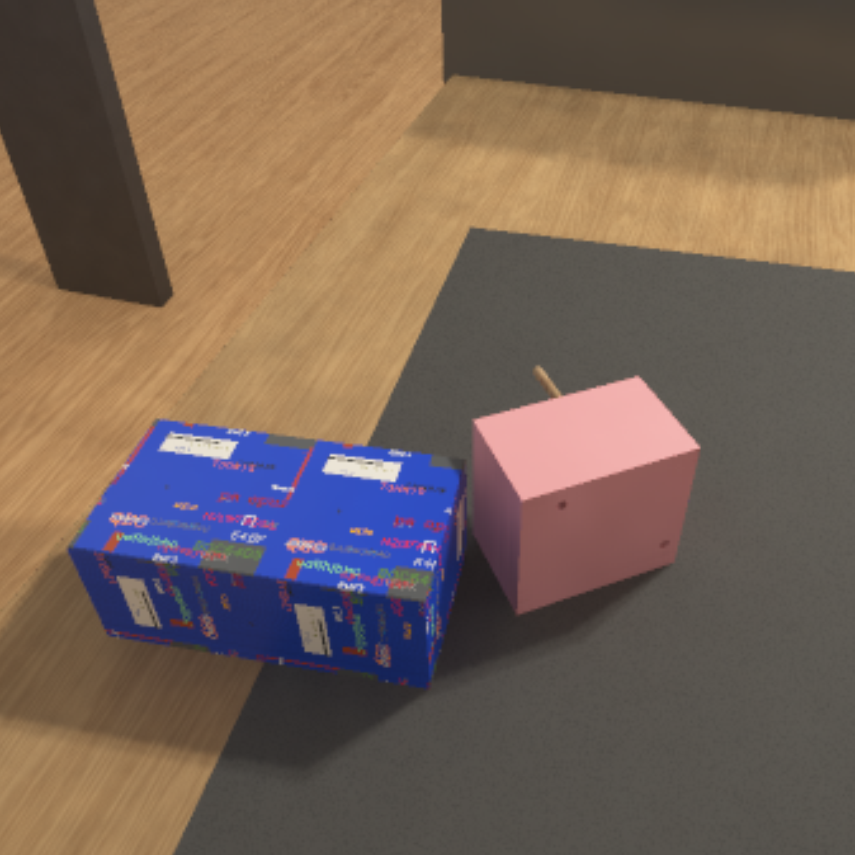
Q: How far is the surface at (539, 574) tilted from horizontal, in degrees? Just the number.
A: 90
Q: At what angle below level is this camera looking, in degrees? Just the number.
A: 41
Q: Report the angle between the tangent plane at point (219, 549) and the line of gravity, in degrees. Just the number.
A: 90
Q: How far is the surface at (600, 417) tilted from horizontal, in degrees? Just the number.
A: 0
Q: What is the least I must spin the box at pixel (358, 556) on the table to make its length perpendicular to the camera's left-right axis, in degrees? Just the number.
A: 75
